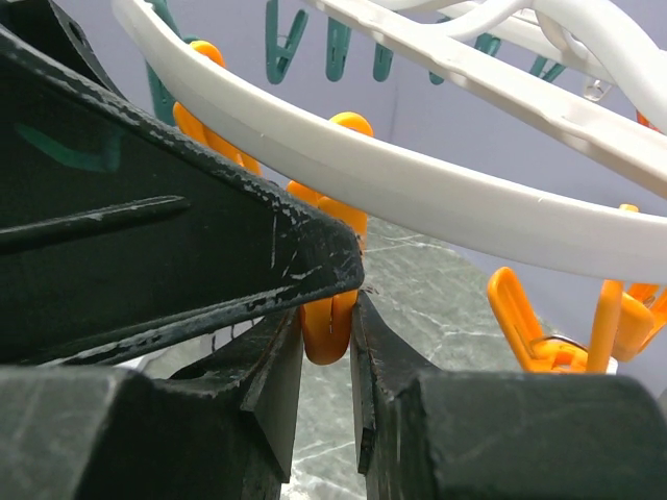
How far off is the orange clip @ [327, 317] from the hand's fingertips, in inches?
1.2 inches
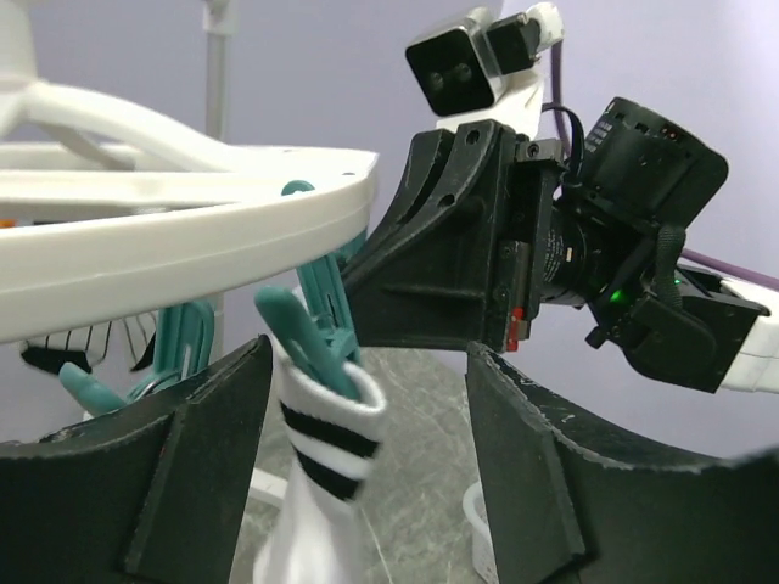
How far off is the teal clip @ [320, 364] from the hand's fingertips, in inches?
0.6 inches
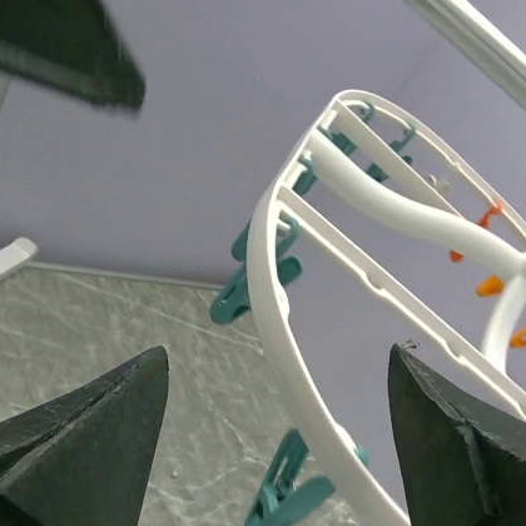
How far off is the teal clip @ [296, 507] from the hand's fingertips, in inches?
4.3 inches
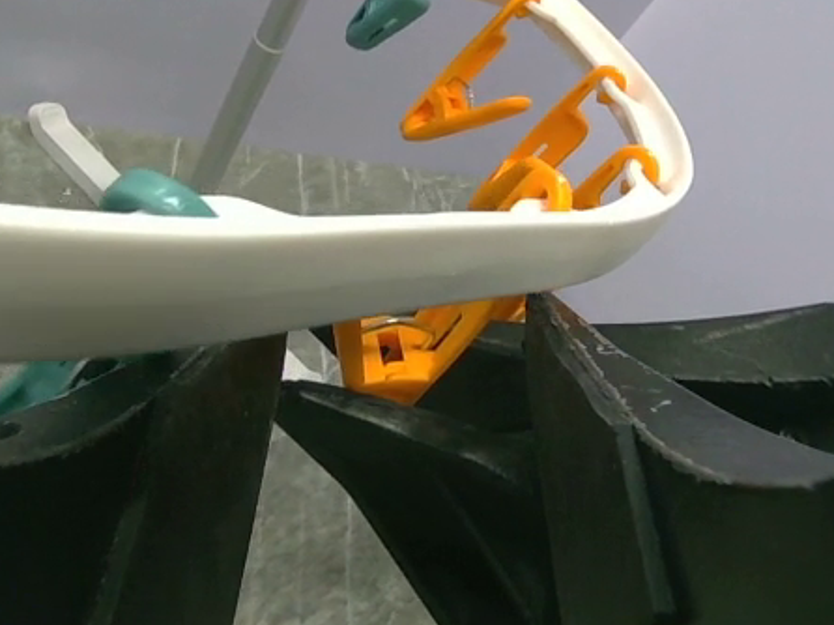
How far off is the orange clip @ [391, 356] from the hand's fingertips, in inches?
0.6 inches
